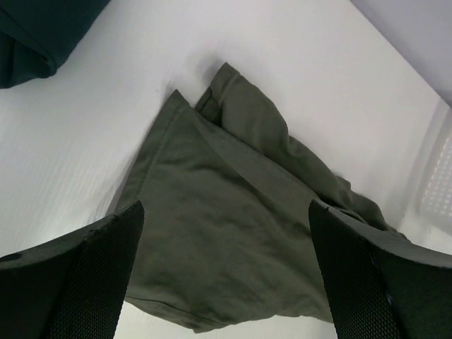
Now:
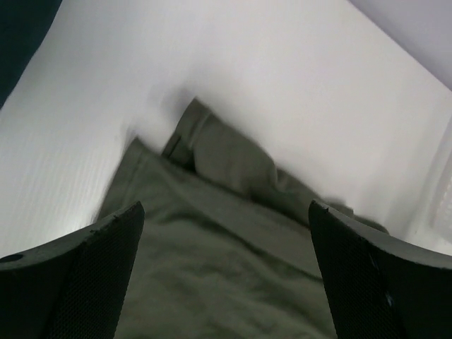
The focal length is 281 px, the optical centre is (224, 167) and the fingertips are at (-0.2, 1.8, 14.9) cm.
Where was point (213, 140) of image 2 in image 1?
[240, 98]
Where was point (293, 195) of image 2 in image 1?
[301, 159]
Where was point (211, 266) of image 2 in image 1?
[228, 218]
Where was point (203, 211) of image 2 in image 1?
[226, 161]
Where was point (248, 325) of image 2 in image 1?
[257, 279]
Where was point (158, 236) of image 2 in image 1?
[186, 182]
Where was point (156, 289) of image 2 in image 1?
[180, 231]
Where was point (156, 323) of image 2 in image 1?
[178, 264]
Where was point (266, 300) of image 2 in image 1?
[274, 256]
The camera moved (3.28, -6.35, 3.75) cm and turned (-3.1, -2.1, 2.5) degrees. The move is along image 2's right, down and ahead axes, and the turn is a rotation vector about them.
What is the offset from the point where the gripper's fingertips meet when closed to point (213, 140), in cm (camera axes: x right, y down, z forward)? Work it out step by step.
Same point in image 1: (240, 98)
Lens distortion: small
With the camera's turn undone = (240, 98) rotated by (3.1, 2.1, -2.5) degrees = (247, 81)
Parallax in y = 81 − 140 = -59 px
Pixels from centre = 81 − 167 = -86 px
Depth = (focal length × move down − pixels from centre × move ahead) ÷ parallax = (281 × (-6.35) − (-86) × 3.75) ÷ (-59) = (-1784.35 − (-322.5)) ÷ (-59) = -1461.85 ÷ (-59) = 24.8 cm
Right of the camera = (x − centre x) × depth ÷ focal length = (213 − 224) × 24.8 ÷ 281 = -1.0 cm
Down from the camera = (y − centre y) × depth ÷ focal length = (140 − 167) × 24.8 ÷ 281 = -2.4 cm
Offset = (right, down, depth) − fingertips = (-1.0, -2.4, 24.8) − (-0.2, 1.8, 14.9) = (-0.8, -4.2, 9.9) cm
Between the fingers? no
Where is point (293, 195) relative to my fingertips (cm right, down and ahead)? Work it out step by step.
Same point in image 1: (301, 159)
Lens distortion: small
With the camera's turn undone = (301, 159) rotated by (3.1, 2.1, -2.5) degrees = (312, 140)
Parallax in y = 140 − 195 = -55 px
Pixels from centre = 140 − 167 = -27 px
Depth = (focal length × move down − pixels from centre × move ahead) ÷ parallax = (281 × (-6.35) − (-27) × 3.75) ÷ (-55) = (-1784.35 − (-101.25)) ÷ (-55) = -1683.1 ÷ (-55) = 30.6 cm
Right of the camera = (x − centre x) × depth ÷ focal length = (293 − 224) × 30.6 ÷ 281 = 7.5 cm
Down from the camera = (y − centre y) × depth ÷ focal length = (195 − 167) × 30.6 ÷ 281 = 3.0 cm
Offset = (right, down, depth) − fingertips = (7.5, 3.0, 30.6) − (-0.2, 1.8, 14.9) = (7.7, 1.2, 15.7) cm
Between the fingers? no
